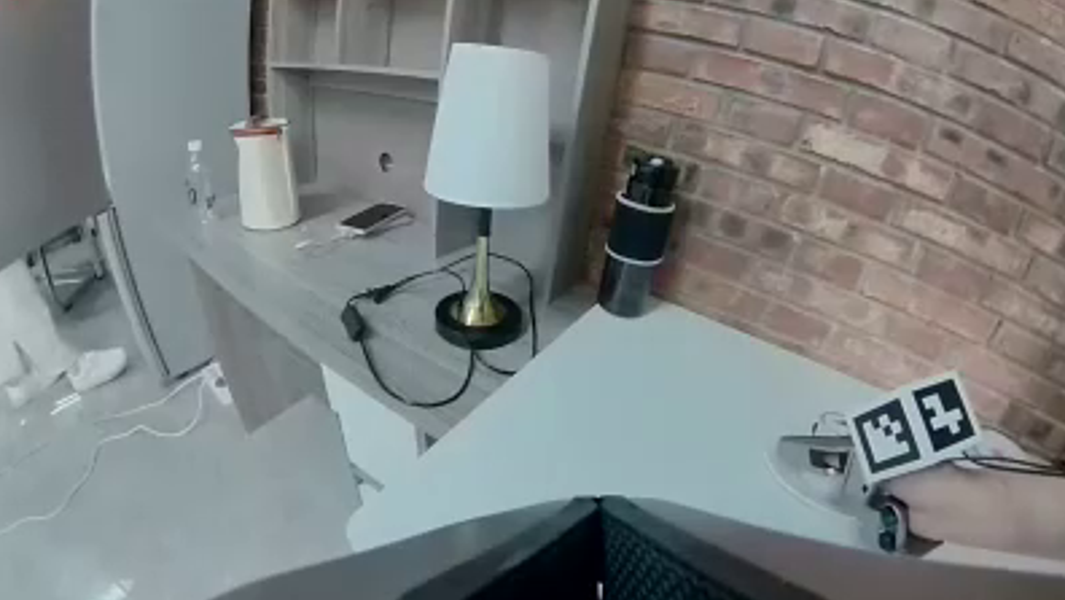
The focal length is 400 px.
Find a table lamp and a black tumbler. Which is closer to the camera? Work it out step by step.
Table lamp: at (488, 162), depth ~ 42.5 cm
Black tumbler: at (644, 213), depth ~ 57.0 cm
Comparison: 42.5 < 57.0
Answer: table lamp
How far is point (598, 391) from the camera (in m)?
0.500
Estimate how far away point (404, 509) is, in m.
0.314
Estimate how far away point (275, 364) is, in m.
1.092
